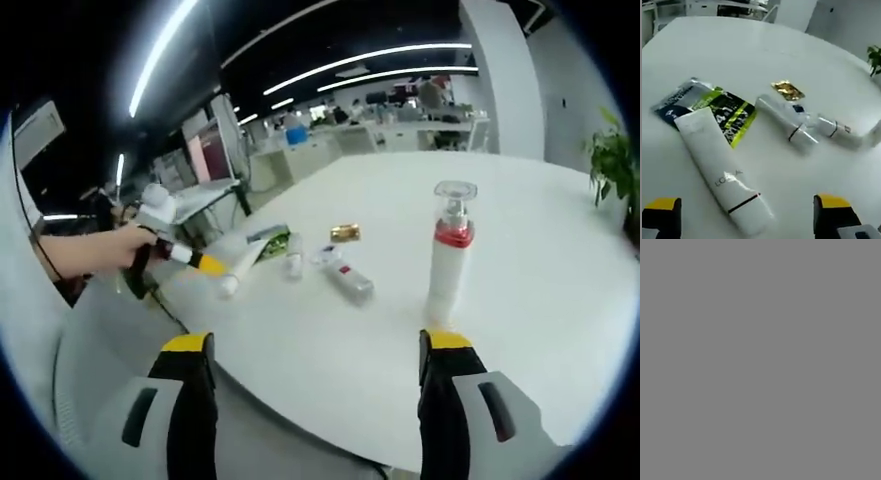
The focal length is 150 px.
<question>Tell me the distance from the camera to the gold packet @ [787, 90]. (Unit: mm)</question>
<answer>333mm</answer>
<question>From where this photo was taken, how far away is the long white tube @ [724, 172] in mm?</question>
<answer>149mm</answer>
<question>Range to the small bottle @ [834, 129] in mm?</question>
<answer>257mm</answer>
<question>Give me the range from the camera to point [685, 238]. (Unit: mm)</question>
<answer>105mm</answer>
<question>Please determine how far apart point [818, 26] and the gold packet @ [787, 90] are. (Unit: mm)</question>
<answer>3604mm</answer>
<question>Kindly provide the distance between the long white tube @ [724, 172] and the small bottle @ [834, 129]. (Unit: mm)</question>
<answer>215mm</answer>
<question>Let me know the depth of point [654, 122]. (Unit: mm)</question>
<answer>188mm</answer>
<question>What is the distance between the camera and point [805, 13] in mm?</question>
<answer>2272mm</answer>
